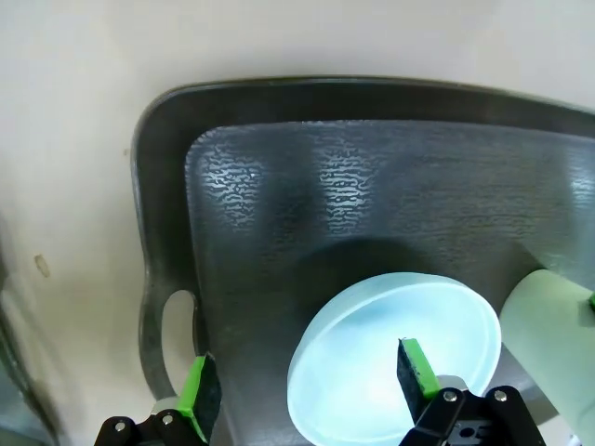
Can you tell if the tray at (325, 186) is more than 100 mm away from the camera? (yes/no)
Answer: yes
Could you estimate how far point (376, 124) is from the camera? Use a full sentence.
Answer: Point (376, 124) is at a depth of 161 mm.
Distance between the tray at (325, 186) and point (194, 146) please
Use a full sentence.
Answer: Measured in 3D, the distance from the tray at (325, 186) to point (194, 146) is 65 mm.
Measure how far point (80, 88) and point (315, 292) are from each other. Use a full sentence.
Answer: From point (80, 88) to point (315, 292) it is 162 mm.
How much distance lies between point (473, 211) and point (419, 82), point to point? Use a full sentence.
Answer: A string stretched from point (473, 211) to point (419, 82) would measure 82 mm.
closest to cam between point (419, 82) and point (315, 292)? Use a full sentence.
Answer: Of point (419, 82) and point (315, 292), the lower depth value goes to point (419, 82).
camera to point (80, 88) distance pls
Use a full sentence.
Answer: The camera's distance to point (80, 88) comes out to 134 mm.
Camera distance of point (36, 432)? Use a full sentence.
Answer: The distance from the camera to point (36, 432) is 184 mm.
